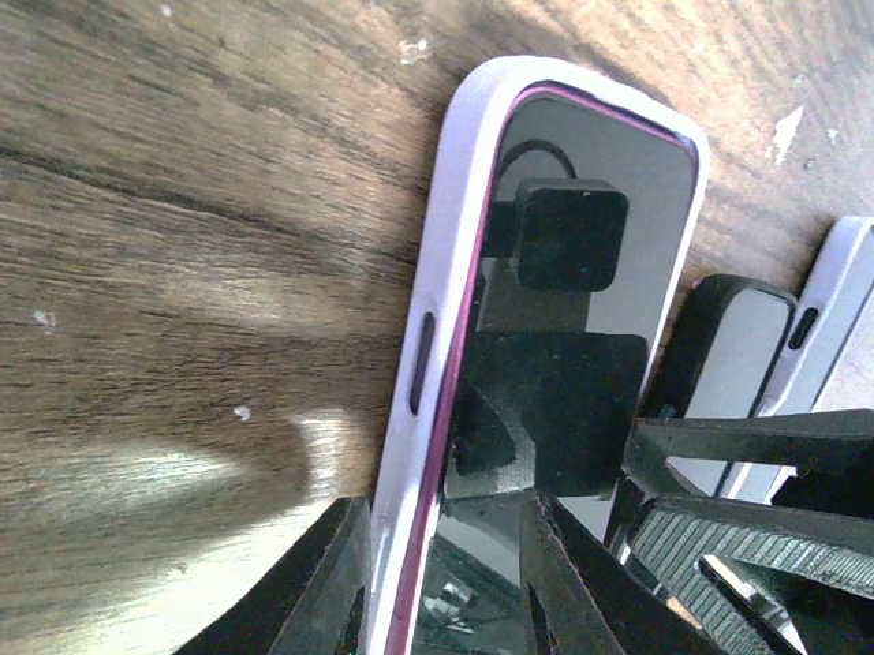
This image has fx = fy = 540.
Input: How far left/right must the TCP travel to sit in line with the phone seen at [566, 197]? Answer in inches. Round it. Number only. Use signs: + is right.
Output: 1
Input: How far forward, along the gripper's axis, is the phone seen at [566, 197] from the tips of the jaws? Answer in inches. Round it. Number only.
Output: 1
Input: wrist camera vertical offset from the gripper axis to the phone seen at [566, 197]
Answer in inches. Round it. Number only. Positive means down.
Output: -2
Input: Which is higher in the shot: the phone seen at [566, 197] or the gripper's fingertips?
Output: the phone seen at [566, 197]
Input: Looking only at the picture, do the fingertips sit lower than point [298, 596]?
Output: no
